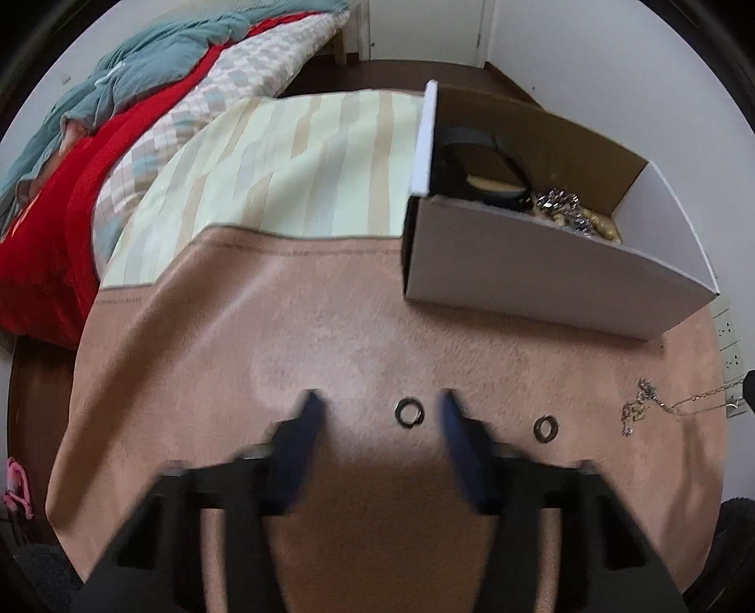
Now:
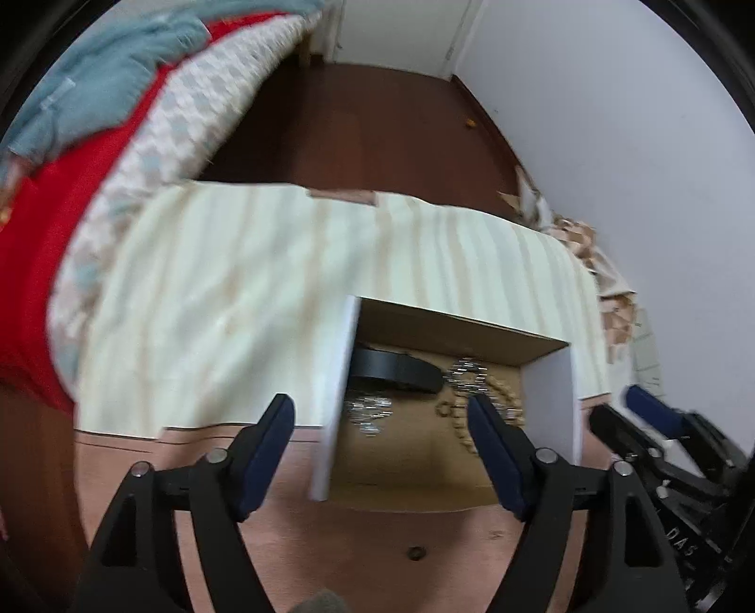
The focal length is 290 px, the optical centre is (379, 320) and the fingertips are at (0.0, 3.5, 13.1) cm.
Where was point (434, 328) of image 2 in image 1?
[517, 130]
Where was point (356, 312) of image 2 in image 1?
[436, 91]
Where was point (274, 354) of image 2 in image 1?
[347, 168]
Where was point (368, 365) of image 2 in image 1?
[456, 133]
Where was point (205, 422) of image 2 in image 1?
[254, 223]
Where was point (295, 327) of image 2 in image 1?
[370, 149]
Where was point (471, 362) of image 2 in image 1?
[561, 194]
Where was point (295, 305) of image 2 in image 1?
[368, 133]
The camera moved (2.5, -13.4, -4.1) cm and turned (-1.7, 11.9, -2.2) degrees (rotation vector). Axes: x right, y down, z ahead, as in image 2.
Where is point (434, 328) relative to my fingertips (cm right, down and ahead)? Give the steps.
In image 1: (517, 130)
Lens distortion: too large to triangulate
Depth by eye ≈ 19.7 cm
Right of the camera = (x - centre x) × depth / focal length = (434 - 379) × 19.7 / 290 = 3.7 cm
Down from the camera = (y - centre y) × depth / focal length = (328 - 320) × 19.7 / 290 = 0.5 cm
From the fingertips = (right, down, depth) - fingertips = (3.7, 0.5, 19.7) - (0.0, 3.5, 13.1) = (3.7, -3.0, 6.6) cm
Between the fingers? no
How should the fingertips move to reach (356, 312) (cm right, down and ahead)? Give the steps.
In image 1: (436, 91)
Lens distortion: too large to triangulate
Depth by eye ≈ 16.8 cm
Right of the camera = (x - centre x) × depth / focal length = (356 - 379) × 16.8 / 290 = -1.3 cm
Down from the camera = (y - centre y) × depth / focal length = (312 - 320) × 16.8 / 290 = -0.5 cm
From the fingertips = (right, down, depth) - fingertips = (-1.3, -0.5, 16.8) - (0.0, 3.5, 13.1) = (-1.3, -4.0, 3.7) cm
Between the fingers? no
